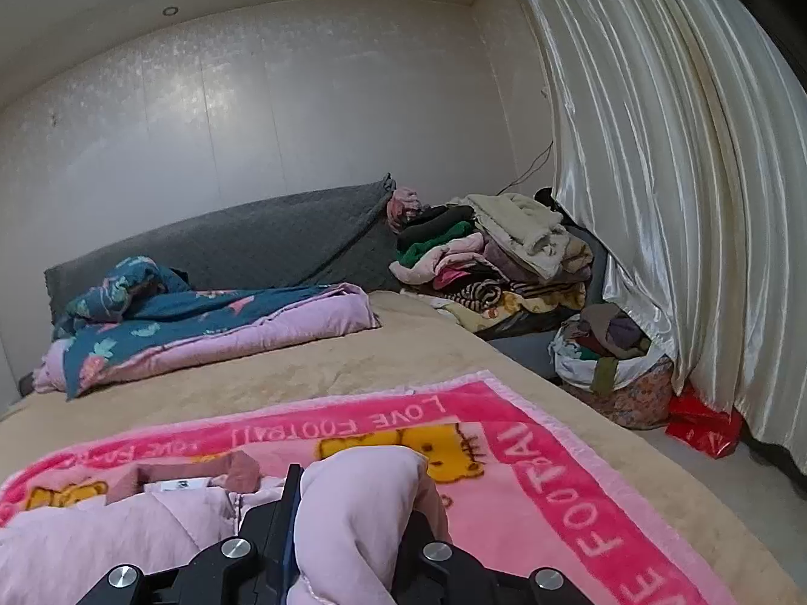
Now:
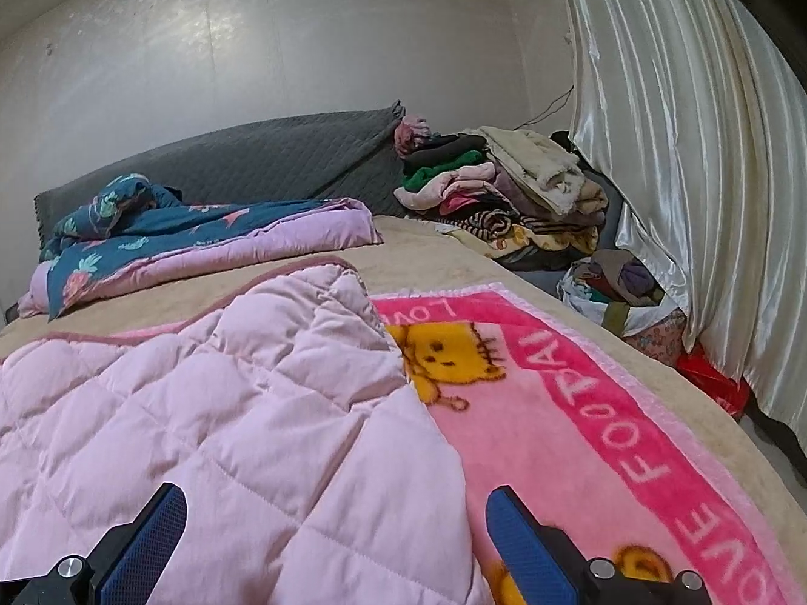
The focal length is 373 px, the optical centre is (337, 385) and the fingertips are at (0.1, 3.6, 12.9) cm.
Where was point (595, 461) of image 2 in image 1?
[555, 541]
